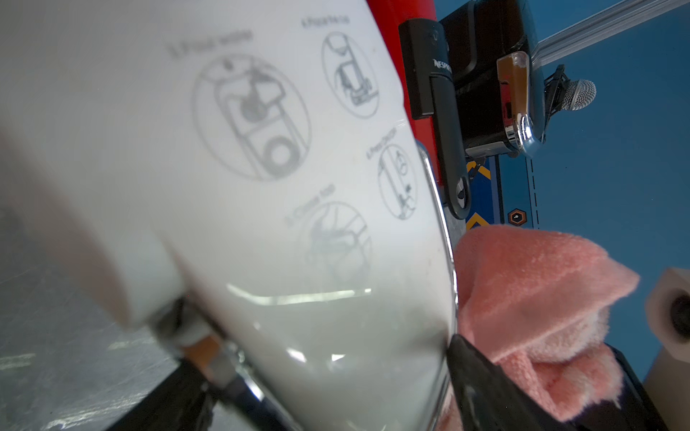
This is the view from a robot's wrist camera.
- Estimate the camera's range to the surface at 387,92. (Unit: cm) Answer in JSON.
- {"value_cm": 9.0}
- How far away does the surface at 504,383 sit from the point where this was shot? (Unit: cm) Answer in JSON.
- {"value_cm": 6.9}
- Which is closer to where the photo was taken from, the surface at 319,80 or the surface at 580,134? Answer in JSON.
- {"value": "surface at 319,80"}
